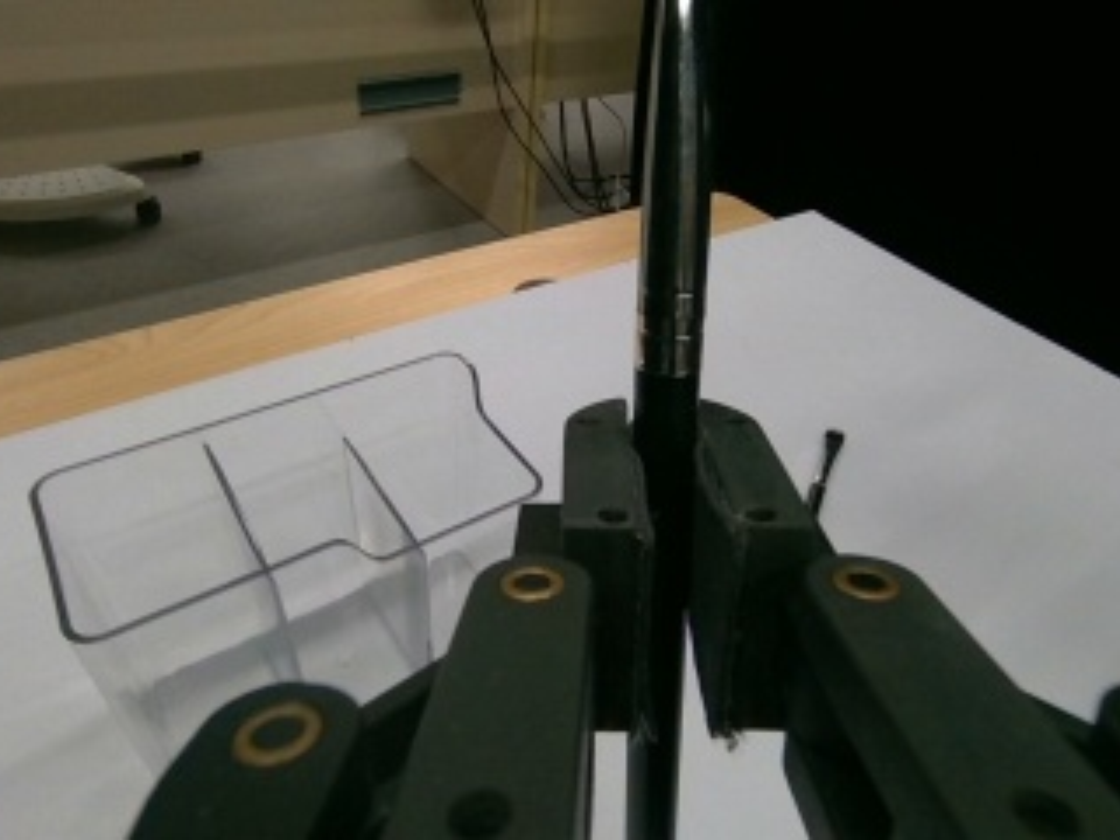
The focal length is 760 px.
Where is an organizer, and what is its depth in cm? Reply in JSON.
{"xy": [372, 509], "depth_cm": 24.2}
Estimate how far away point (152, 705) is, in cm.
19.0
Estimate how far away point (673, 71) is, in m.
0.08
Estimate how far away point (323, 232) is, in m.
1.76
